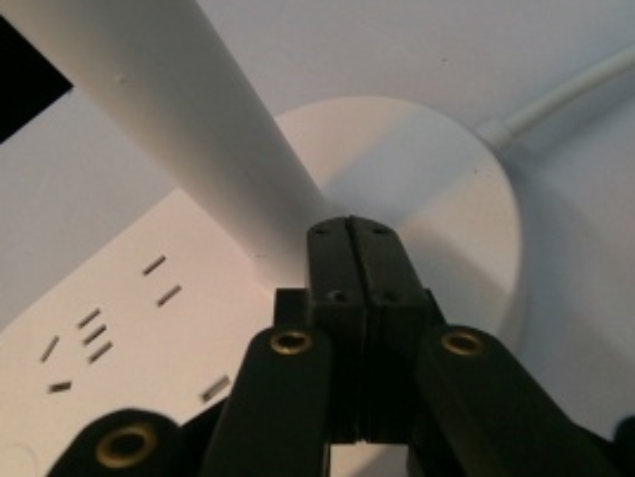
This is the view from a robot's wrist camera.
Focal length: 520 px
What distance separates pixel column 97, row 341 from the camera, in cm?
about 14.0 cm
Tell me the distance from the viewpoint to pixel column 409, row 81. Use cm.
about 19.2 cm
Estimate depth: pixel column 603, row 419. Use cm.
about 11.8 cm
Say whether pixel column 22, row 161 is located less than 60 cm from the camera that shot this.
yep
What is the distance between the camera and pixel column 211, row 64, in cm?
about 7.7 cm
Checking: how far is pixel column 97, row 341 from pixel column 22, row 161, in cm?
about 16.8 cm
